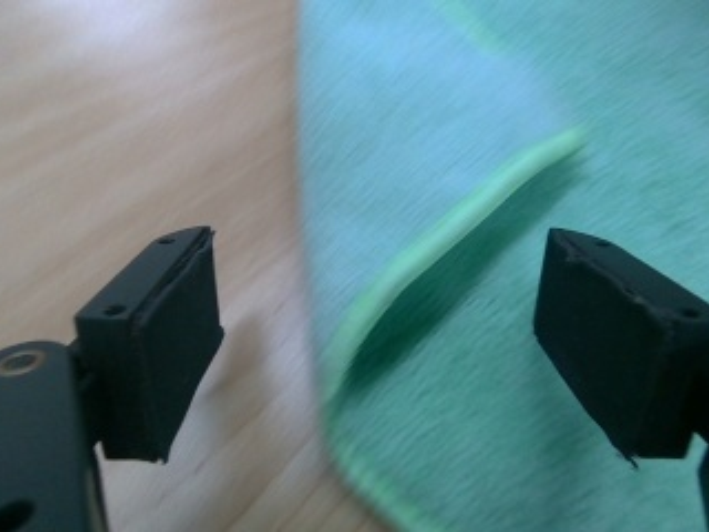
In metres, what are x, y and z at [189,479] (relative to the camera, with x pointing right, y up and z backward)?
(-0.037, -0.048, -0.107)

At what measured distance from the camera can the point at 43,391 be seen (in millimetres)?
61

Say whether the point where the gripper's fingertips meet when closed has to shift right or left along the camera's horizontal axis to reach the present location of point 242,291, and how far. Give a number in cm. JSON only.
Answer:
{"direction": "left", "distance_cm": 3.8}

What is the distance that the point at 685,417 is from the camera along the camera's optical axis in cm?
7.1

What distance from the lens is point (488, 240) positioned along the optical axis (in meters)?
0.121

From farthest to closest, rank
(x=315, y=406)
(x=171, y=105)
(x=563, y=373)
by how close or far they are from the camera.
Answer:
(x=171, y=105) → (x=315, y=406) → (x=563, y=373)

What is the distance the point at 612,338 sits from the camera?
7.9 cm

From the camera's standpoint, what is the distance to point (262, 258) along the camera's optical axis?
0.426 ft

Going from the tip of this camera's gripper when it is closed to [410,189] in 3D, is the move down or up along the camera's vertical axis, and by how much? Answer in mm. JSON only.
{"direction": "up", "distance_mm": 22}

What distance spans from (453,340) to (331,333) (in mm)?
27

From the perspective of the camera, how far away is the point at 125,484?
0.106 metres

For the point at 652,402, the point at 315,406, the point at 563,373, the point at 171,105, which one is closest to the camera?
the point at 652,402

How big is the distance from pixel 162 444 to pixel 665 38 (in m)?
0.196

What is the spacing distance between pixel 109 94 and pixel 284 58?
58 millimetres

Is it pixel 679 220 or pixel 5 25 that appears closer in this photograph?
pixel 679 220

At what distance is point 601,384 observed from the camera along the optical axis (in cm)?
8.1

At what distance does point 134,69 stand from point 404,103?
0.299 feet

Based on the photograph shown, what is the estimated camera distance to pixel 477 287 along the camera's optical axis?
11.3 cm

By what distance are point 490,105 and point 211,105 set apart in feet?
0.287

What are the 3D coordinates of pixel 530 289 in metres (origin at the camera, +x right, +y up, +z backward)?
(0.041, -0.005, -0.114)

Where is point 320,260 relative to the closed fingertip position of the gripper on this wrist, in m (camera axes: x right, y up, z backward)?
(-0.017, 0.003, -0.013)

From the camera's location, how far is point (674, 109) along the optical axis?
0.494 ft

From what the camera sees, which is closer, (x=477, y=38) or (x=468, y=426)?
(x=468, y=426)

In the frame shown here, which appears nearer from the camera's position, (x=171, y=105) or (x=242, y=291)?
(x=242, y=291)

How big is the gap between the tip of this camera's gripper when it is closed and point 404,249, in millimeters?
8

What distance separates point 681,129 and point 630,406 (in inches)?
4.36

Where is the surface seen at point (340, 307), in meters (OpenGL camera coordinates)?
(-0.003, -0.009, -0.112)
